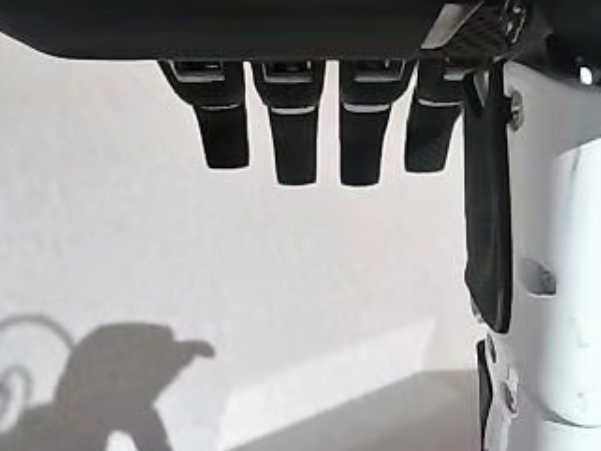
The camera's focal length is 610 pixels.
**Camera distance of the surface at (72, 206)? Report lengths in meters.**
0.662 meters

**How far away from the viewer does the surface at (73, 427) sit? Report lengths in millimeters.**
569 millimeters

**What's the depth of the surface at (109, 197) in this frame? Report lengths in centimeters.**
68.3 centimeters

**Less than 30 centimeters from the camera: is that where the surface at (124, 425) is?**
no

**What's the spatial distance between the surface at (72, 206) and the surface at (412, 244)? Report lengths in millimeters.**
418 millimeters

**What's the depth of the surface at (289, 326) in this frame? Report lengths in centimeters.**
68.5 centimeters

